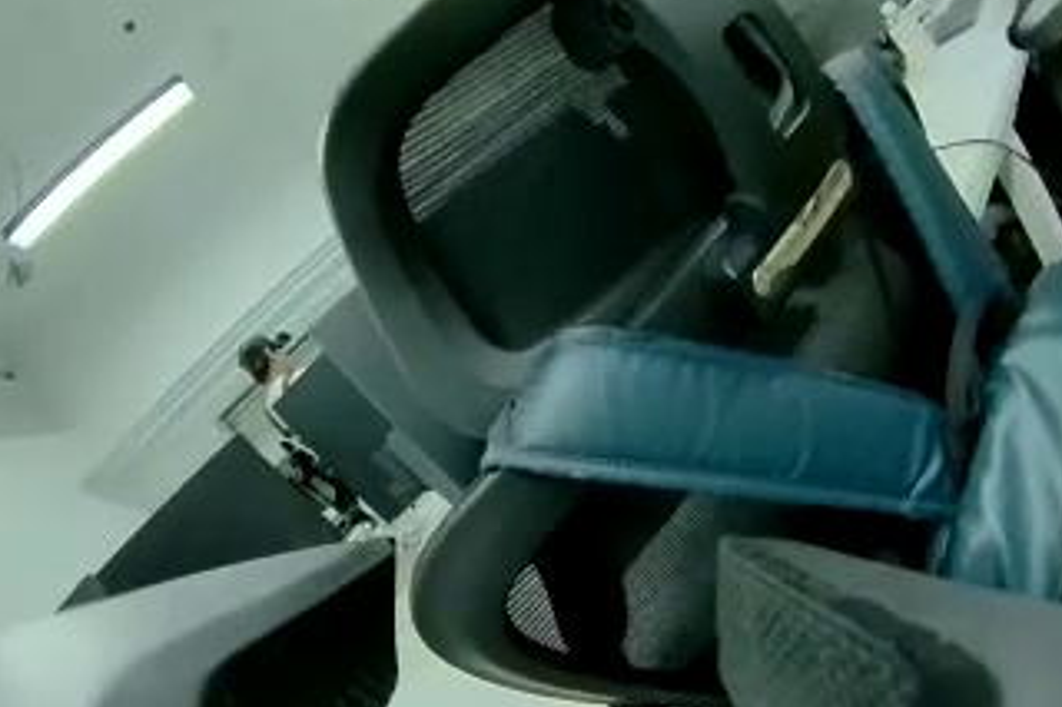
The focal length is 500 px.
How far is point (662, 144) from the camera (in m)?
0.222
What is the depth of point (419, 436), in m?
0.627
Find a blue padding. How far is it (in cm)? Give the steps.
Pixel: (615, 403)
Edges: (717, 496), (734, 354)
Apparent size = √((734 - 717)² + (496 - 354)²) = 143 px
True size ≈ 5.7 cm
Distance from the camera = focal length · true size / apparent size = 500 · 5.7 / 143 = 19.9 cm
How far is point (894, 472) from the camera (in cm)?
19.7
